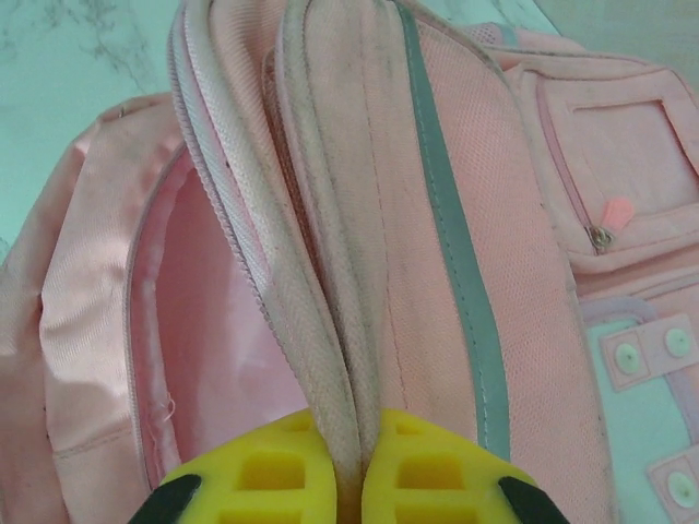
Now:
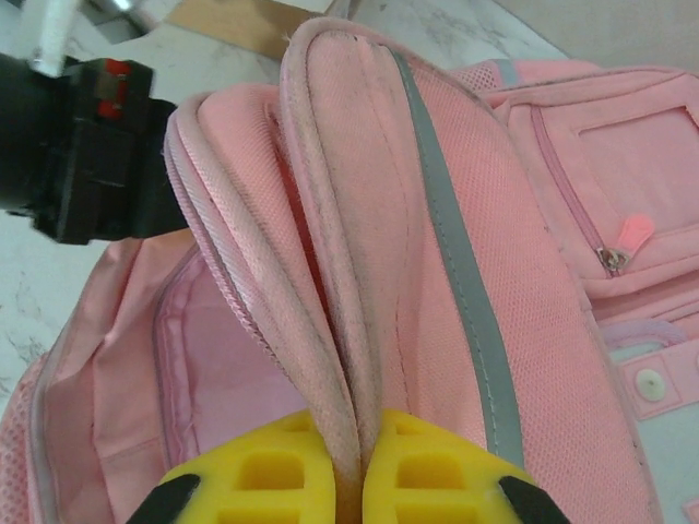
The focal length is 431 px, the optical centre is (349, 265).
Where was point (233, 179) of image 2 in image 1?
moved
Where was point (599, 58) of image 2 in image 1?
[587, 38]
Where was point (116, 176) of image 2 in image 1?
moved
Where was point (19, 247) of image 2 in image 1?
out of view
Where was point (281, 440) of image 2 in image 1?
on the gripper
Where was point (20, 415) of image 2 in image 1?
out of view
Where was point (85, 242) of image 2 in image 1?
moved
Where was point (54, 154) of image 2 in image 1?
moved
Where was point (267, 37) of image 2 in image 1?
out of view
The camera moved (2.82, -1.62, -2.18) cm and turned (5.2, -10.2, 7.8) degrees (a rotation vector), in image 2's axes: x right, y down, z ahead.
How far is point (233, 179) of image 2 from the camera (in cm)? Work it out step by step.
In image 1: it moved, so can't triangulate
Depth ≈ 8.2 cm
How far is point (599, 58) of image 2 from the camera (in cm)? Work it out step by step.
In image 1: (587, 38)
Lens distortion: small
Corrected for the turn = (587, 38) rotated by (-5.2, 10.2, -7.8) degrees = (649, 26)
Shift in x = 649 - 599 = 50 px
Pixels from centre = 649 - 349 = 300 px
Depth = (focal length * move right - pixels from centre * move ahead) / shift = (431 * 2.82 - 300 * (-2.18)) / 50 = (1215.42 - (-654)) / 50 = 1869.42 / 50 = 37.4 cm
